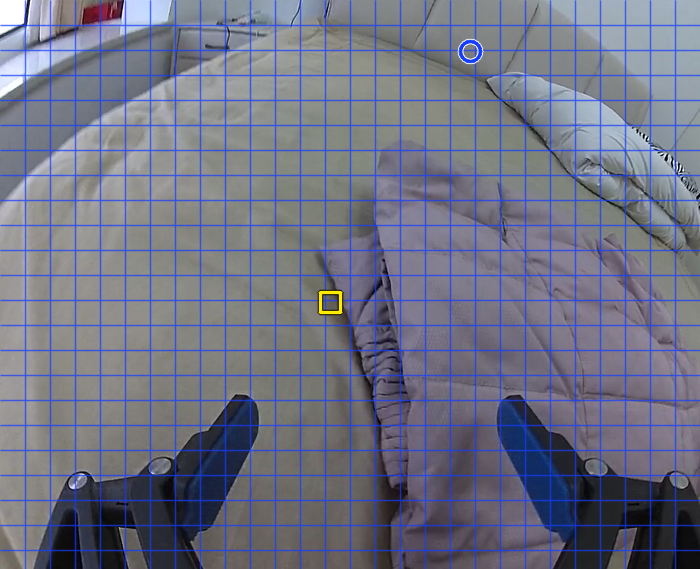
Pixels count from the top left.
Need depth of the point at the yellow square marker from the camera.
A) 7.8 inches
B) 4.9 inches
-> A
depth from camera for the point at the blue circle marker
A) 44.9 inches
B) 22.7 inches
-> A
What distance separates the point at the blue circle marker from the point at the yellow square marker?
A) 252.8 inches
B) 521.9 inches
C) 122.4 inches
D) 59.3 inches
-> D
